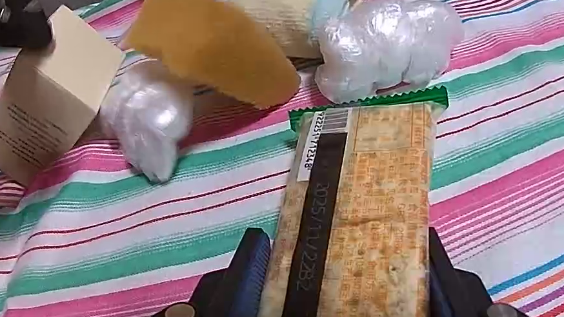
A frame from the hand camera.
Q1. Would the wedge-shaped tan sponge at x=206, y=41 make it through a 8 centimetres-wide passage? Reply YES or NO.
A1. YES

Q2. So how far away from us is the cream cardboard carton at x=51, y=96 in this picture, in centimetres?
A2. 14.9 centimetres

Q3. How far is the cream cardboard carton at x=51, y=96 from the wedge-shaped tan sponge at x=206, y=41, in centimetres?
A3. 8.8 centimetres

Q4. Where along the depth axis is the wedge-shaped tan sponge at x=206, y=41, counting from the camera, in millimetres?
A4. 136 millimetres

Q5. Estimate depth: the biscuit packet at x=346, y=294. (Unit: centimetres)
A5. 9.3 centimetres

